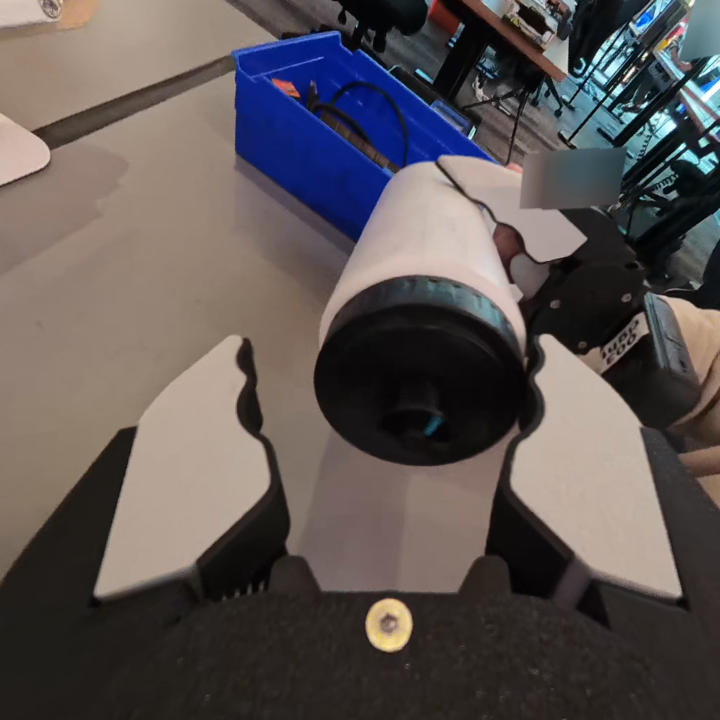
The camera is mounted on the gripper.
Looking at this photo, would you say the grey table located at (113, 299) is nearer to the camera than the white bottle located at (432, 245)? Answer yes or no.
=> No.
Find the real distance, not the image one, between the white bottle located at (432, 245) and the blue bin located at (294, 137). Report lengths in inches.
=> Around 13.8 in, point to point.
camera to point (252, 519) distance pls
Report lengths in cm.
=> 6.8 cm from the camera.
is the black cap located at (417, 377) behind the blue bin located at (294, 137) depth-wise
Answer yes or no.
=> No.
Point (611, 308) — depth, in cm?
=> Somewhere near 22.3 cm.
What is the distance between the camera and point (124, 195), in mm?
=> Its depth is about 373 mm.
